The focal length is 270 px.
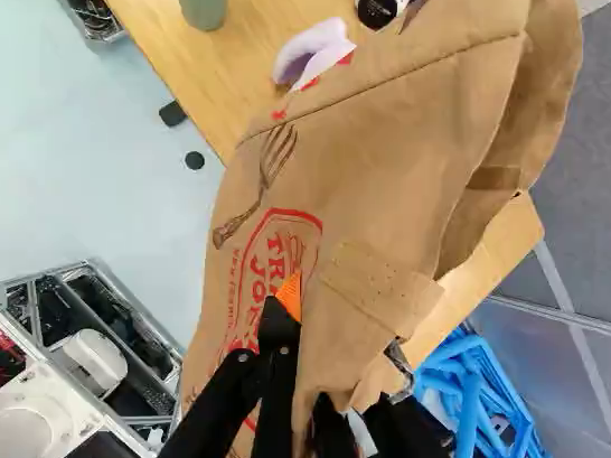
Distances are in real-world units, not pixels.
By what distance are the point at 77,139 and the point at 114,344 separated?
2.463ft

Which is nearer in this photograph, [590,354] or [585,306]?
[585,306]

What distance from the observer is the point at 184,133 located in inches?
43.14

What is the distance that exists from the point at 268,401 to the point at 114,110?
4.137 ft

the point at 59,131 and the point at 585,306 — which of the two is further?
the point at 59,131

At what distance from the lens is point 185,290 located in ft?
3.595

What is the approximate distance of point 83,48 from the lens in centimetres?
98.3

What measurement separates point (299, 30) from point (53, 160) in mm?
1005

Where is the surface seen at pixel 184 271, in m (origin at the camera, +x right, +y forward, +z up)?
(-0.501, 1.095, -0.178)

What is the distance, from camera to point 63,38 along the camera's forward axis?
3.156 ft

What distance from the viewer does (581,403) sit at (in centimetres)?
107.1

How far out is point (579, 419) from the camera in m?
1.144

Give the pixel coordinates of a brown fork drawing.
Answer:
[262,187]

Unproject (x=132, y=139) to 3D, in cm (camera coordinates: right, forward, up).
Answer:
(-66.1, 103.7, 34.0)

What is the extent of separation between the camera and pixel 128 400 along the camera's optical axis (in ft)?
2.298

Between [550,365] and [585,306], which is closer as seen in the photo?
[585,306]

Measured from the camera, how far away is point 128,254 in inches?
40.60

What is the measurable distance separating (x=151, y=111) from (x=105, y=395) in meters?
0.973
